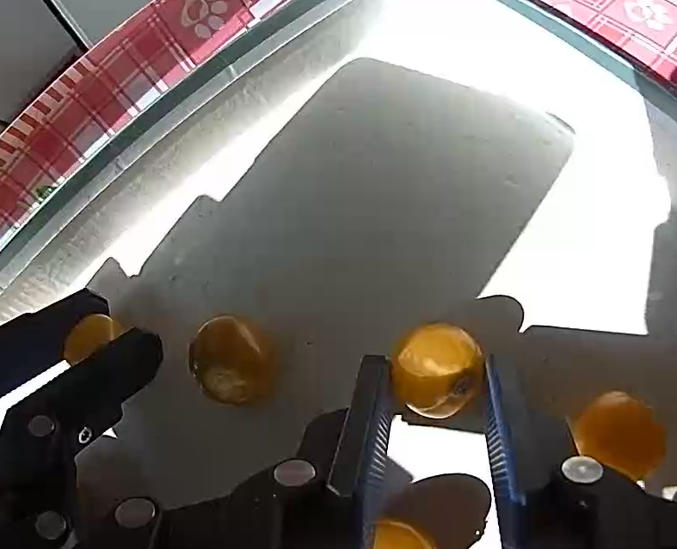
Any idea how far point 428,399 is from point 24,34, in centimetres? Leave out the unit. 135.9
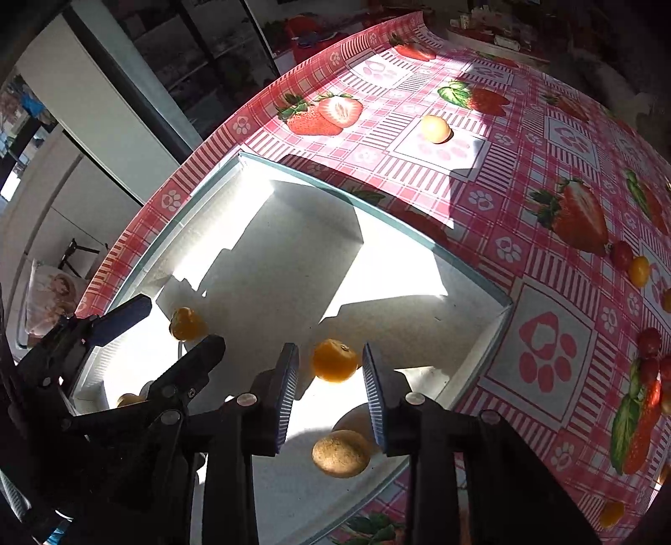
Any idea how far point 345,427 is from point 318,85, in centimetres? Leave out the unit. 31.0
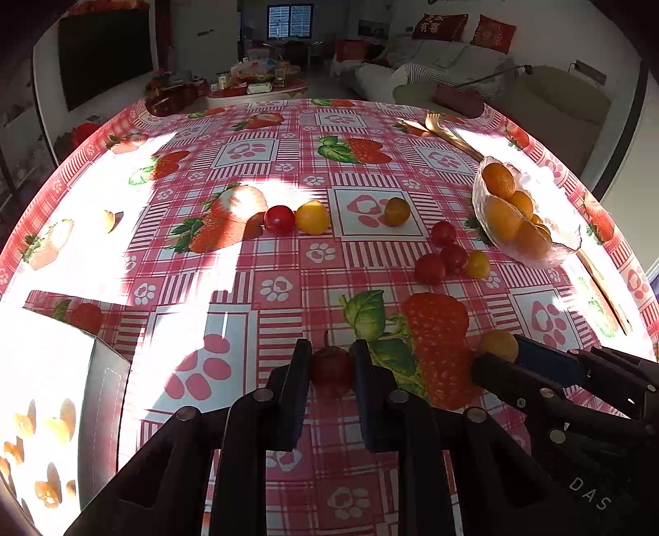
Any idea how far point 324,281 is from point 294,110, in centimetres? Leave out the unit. 36.7
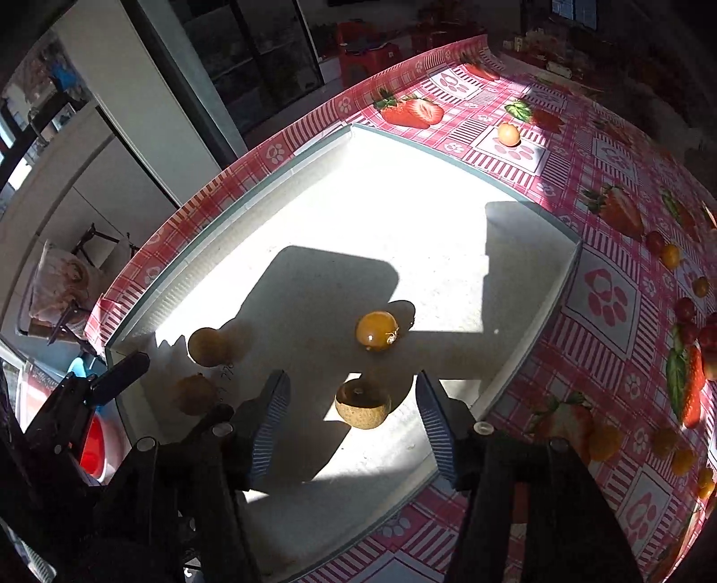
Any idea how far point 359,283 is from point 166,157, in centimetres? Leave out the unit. 123.8
